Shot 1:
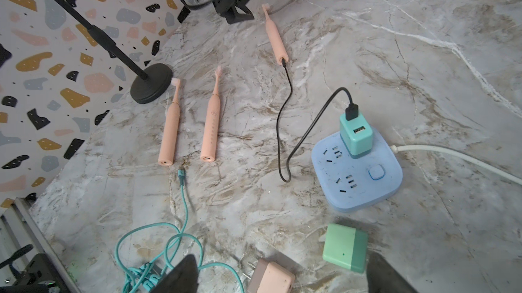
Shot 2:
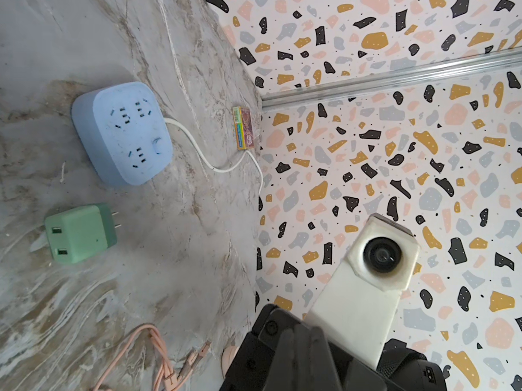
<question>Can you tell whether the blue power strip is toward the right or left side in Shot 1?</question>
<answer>right</answer>
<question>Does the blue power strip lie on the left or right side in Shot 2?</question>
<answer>left</answer>
